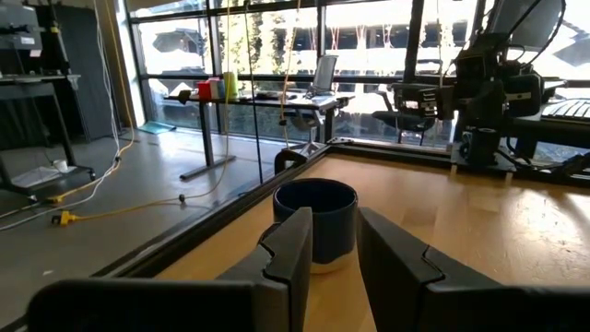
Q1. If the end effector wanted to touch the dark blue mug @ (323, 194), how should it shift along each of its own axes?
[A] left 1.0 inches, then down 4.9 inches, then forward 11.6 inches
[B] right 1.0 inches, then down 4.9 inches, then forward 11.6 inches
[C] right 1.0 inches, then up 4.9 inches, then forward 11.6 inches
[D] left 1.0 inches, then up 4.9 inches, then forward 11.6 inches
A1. B

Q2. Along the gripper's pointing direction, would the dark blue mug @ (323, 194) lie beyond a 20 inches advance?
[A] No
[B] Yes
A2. A

